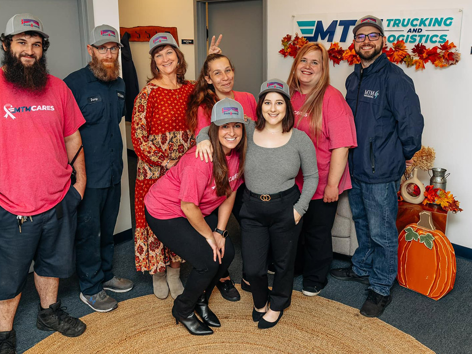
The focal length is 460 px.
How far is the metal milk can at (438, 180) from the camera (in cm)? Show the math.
Endpoints: (441, 167), (436, 188)
Actual size ~ 15.8 cm
Size in the image = sqrt((441 - 436)**2 + (188 - 167)**2) = 22 px
Distance = focal length * actual size / size in the image = 460 * 15.8 / 22 = 330.4 cm
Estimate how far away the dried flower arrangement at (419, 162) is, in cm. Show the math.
Endpoints: (427, 146), (407, 178)
Actual size ~ 29.0 cm
Size in the image = sqrt((427 - 407)**2 + (178 - 146)**2) = 38 px
Distance = focal length * actual size / size in the image = 460 * 29.0 / 38 = 351.1 cm
